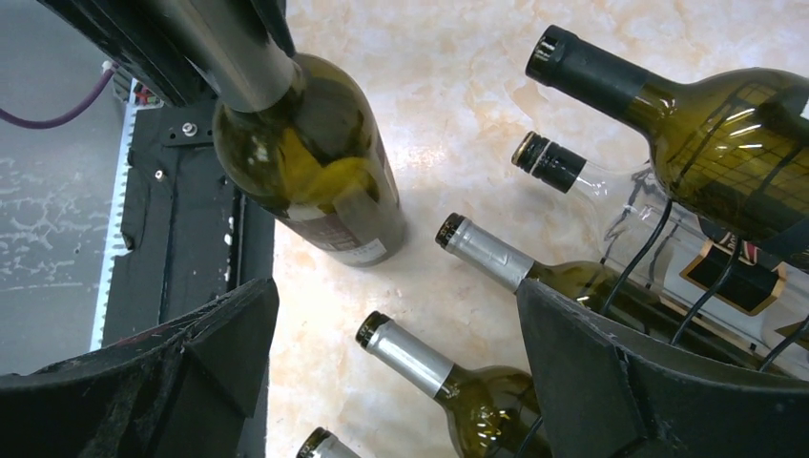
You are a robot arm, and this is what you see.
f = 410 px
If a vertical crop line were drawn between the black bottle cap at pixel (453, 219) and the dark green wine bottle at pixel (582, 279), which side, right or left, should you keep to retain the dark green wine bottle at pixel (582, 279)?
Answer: right
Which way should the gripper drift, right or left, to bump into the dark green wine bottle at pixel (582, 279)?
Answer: right
